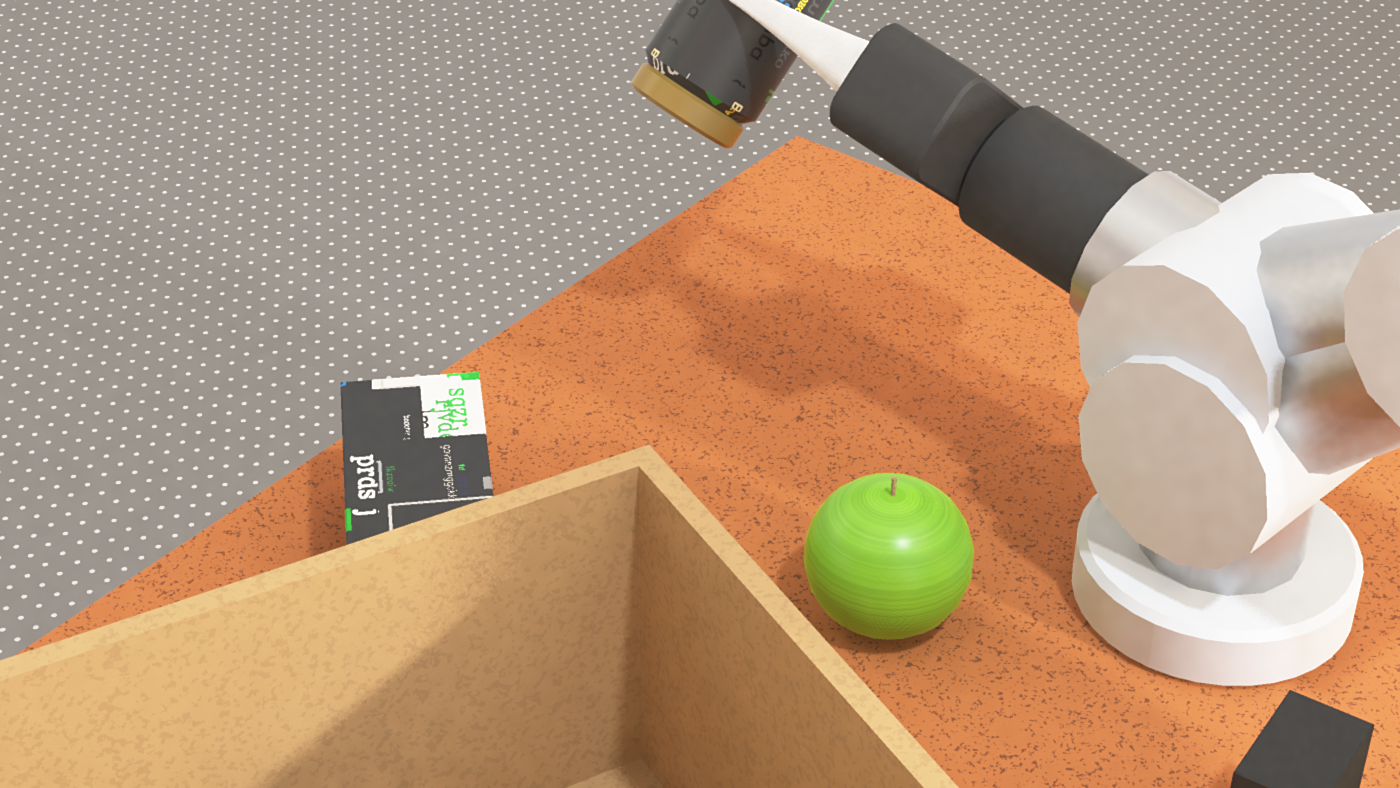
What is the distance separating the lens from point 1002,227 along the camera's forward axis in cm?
114.3

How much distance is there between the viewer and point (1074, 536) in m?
1.223

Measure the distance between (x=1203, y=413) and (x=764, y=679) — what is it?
0.253 metres

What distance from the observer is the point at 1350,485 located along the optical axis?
1.259 meters

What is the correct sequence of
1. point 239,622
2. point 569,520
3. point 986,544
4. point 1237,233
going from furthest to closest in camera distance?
point 986,544
point 1237,233
point 569,520
point 239,622

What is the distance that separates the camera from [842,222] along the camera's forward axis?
4.804 ft

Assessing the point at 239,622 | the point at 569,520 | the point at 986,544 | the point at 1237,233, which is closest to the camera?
the point at 239,622

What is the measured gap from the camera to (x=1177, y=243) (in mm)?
1075

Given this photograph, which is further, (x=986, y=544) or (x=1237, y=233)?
(x=986, y=544)

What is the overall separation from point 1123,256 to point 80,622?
526 millimetres

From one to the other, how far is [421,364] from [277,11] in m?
0.849

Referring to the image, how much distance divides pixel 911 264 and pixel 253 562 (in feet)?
1.461

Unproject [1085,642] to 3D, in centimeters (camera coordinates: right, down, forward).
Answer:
(18.5, 12.0, 115.8)

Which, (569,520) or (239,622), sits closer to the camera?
(239,622)

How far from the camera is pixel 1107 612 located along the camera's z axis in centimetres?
114.5

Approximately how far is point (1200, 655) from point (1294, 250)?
0.660 feet

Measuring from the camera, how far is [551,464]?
126.7 centimetres

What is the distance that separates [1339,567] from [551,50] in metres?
2.091

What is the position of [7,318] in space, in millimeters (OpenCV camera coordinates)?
(-750, -82, 2606)

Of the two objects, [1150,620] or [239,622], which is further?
[1150,620]

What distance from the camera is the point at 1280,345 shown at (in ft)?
3.414

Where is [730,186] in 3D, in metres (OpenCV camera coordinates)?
(0.019, -0.129, 1.497)

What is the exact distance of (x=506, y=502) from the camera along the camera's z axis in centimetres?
97.0
